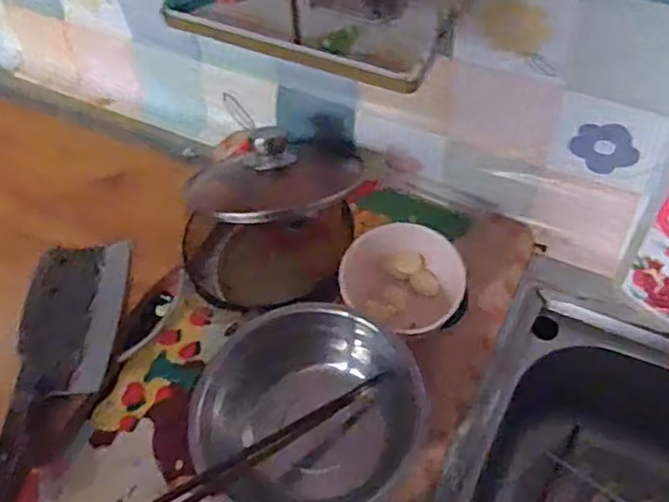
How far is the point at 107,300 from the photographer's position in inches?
26.20

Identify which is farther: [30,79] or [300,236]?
[30,79]

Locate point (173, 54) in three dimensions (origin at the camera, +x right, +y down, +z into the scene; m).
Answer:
(-0.189, -0.234, 0.809)

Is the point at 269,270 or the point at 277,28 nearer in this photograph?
the point at 277,28

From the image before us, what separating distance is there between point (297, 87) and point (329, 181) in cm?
10.7

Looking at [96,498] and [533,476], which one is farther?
[533,476]

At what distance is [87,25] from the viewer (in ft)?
2.756

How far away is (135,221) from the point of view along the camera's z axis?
0.729 meters

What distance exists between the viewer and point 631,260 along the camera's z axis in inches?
22.57

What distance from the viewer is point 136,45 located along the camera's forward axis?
2.706ft

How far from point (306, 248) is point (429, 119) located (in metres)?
0.189

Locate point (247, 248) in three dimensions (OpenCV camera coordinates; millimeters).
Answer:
(-88, -3, 694)

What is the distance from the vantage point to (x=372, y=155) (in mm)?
720

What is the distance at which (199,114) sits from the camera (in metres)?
0.831

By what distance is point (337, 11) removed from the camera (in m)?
0.422

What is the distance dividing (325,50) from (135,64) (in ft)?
1.539

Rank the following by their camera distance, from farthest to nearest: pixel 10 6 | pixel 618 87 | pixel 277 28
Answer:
pixel 10 6 → pixel 618 87 → pixel 277 28

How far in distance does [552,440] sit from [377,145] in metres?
0.400

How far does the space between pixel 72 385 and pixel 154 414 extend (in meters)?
0.078

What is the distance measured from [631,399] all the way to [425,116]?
42.4 cm

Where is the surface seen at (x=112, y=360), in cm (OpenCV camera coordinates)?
(-20.6, 10.3, 63.9)

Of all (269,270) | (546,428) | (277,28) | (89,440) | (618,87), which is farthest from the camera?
(546,428)

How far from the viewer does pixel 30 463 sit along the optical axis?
23.04 inches
